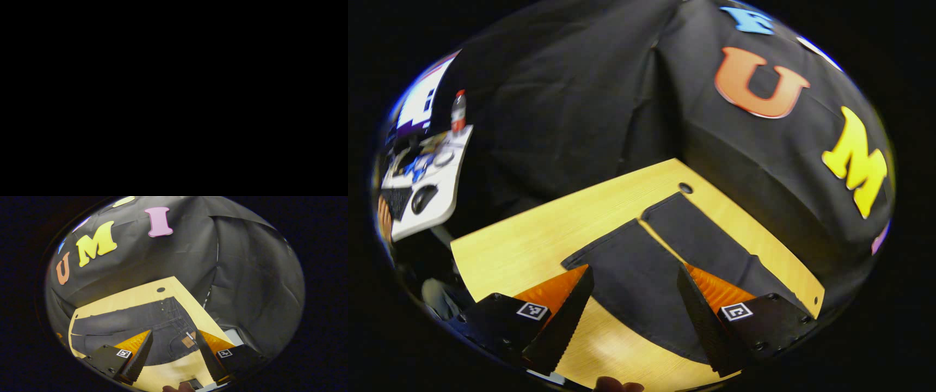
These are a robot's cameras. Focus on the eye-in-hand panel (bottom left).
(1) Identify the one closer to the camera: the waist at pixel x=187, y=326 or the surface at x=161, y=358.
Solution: Going with the surface at x=161, y=358.
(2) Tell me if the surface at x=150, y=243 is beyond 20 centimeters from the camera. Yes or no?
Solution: Yes.
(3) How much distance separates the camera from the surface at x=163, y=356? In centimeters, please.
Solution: 20.3 centimeters.
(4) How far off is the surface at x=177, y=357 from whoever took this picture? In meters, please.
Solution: Around 0.197 meters.
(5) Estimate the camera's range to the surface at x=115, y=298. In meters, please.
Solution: It's about 0.518 meters away.
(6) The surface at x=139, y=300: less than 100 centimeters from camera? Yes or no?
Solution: Yes.
